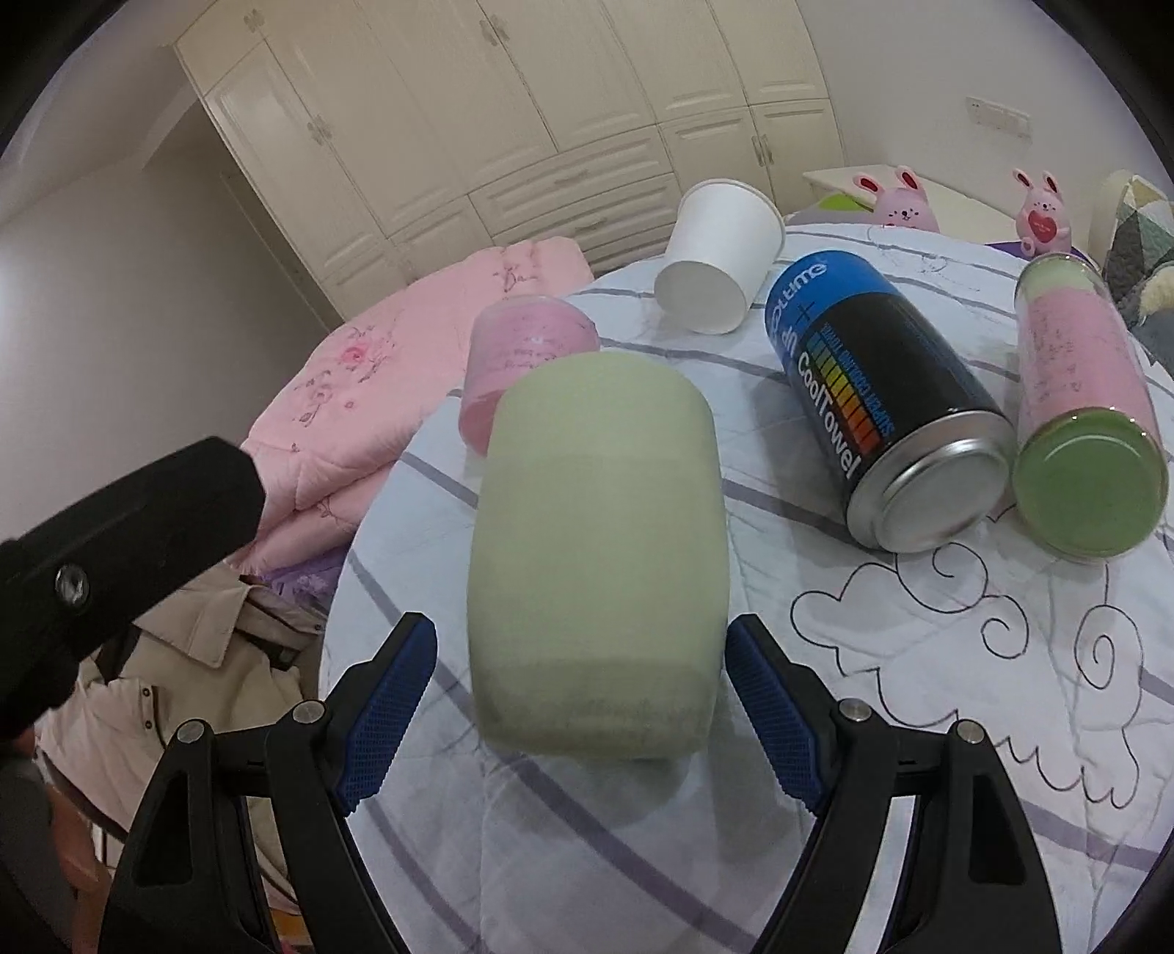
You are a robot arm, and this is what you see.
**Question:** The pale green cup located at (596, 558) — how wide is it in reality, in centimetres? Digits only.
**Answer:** 6.5

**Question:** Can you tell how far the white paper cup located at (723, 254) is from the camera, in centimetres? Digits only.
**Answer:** 20.1

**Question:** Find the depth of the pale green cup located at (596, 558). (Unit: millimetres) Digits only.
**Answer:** 96

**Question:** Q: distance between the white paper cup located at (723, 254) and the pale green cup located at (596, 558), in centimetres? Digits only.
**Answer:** 18.9

